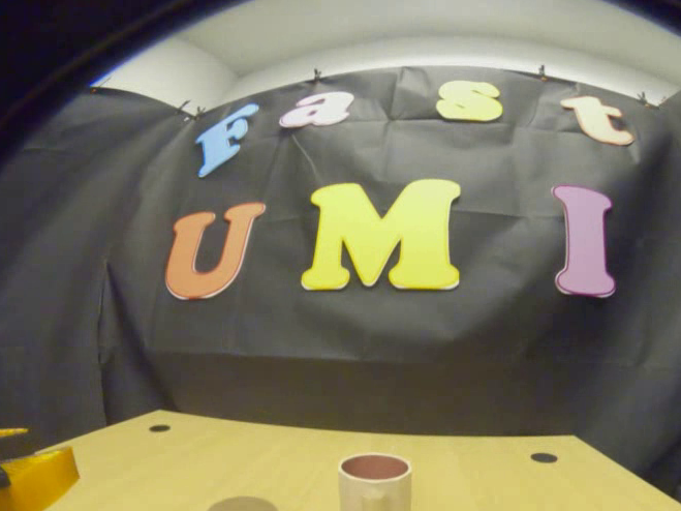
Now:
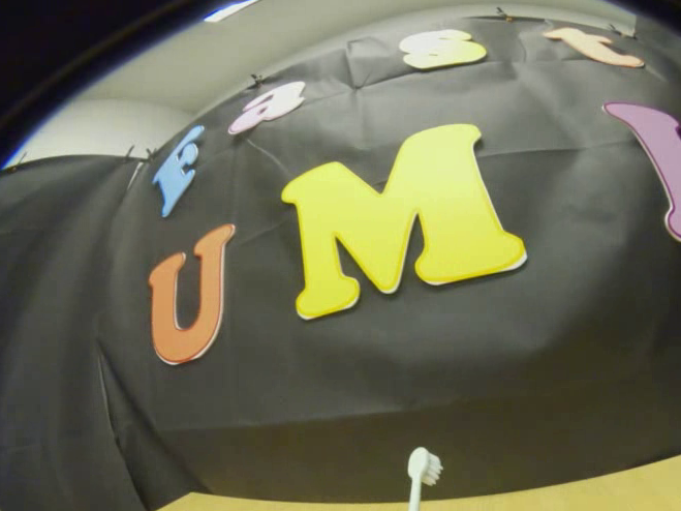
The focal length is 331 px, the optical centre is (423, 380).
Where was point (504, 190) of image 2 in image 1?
[461, 236]
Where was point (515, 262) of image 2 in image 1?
[450, 284]
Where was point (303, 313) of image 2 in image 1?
[305, 285]
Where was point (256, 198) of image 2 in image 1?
[288, 188]
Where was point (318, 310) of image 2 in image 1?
[317, 285]
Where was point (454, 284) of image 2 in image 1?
[409, 290]
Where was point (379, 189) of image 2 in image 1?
[381, 215]
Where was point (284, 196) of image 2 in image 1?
[313, 198]
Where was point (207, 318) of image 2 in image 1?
[224, 269]
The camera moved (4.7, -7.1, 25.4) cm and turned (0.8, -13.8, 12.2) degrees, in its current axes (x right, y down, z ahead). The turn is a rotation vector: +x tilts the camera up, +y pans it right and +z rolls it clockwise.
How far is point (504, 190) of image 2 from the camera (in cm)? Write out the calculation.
In image 1: (461, 236)
Lens distortion: too large to triangulate
Estimated depth: about 38.2 cm
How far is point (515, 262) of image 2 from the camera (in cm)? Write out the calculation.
In image 1: (450, 284)
Lens distortion: too large to triangulate
Estimated depth: about 39.5 cm
